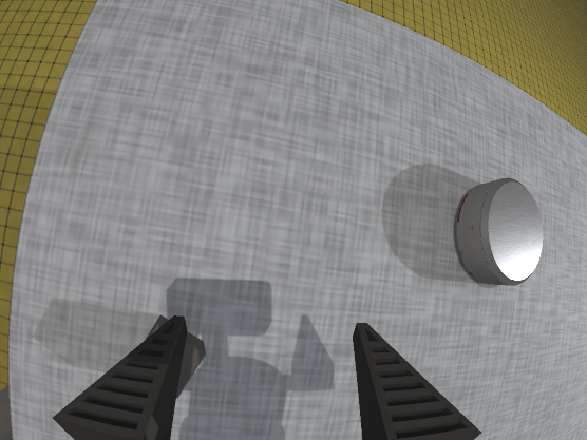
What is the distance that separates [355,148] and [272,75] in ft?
0.249

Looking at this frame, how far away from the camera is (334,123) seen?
0.766 feet

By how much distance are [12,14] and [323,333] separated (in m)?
1.473

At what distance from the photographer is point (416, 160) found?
0.823 ft

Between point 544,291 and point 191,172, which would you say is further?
point 544,291

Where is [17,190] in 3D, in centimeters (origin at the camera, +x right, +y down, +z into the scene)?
(-82.4, -8.9, 81.0)

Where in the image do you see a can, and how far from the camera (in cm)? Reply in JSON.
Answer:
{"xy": [499, 232], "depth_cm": 22.6}

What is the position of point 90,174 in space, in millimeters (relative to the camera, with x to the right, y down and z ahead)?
(-122, -27, 183)

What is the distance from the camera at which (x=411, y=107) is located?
0.839 feet

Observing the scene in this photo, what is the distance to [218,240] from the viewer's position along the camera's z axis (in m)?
0.203

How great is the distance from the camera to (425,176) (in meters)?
0.252

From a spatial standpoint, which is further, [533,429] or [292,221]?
[533,429]

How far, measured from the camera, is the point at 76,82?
0.605 feet

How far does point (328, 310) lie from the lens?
218 mm

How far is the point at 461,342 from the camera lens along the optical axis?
0.815 feet

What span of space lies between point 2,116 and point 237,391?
1168 millimetres

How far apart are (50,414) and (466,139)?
0.375 m
